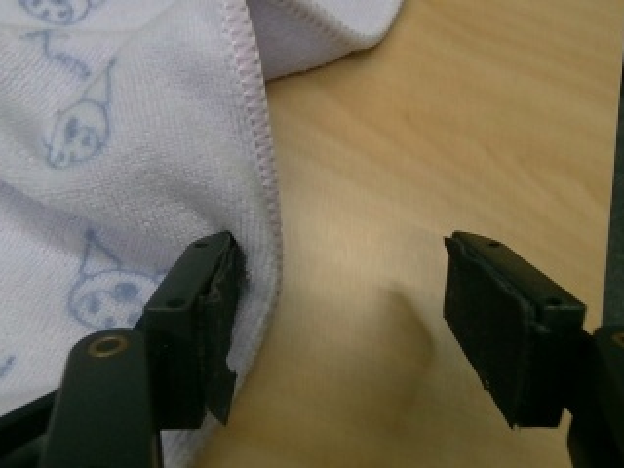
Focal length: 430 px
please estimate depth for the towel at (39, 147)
3.8 inches

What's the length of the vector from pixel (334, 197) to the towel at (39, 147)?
3.0 inches

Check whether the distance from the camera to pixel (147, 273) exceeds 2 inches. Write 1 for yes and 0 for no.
1

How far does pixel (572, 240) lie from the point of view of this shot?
5.3 inches

